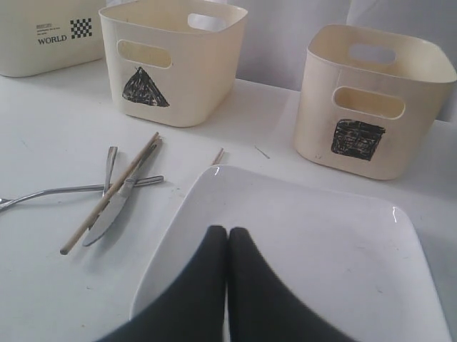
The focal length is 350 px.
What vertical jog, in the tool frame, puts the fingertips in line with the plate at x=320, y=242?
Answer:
14 cm down
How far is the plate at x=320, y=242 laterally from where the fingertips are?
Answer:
10 cm right
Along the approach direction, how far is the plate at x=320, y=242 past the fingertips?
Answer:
21 cm
